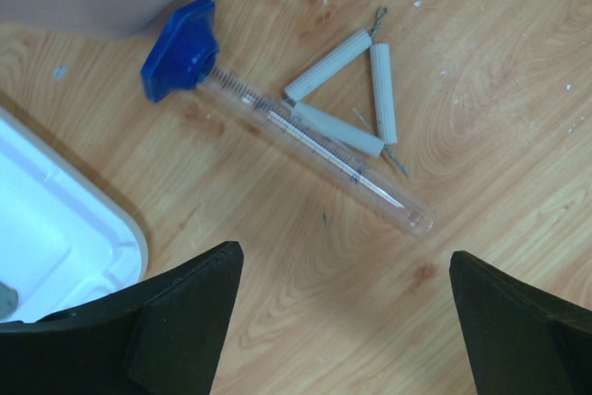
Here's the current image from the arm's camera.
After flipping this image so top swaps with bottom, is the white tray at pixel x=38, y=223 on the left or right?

left

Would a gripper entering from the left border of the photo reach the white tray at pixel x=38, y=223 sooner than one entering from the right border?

yes

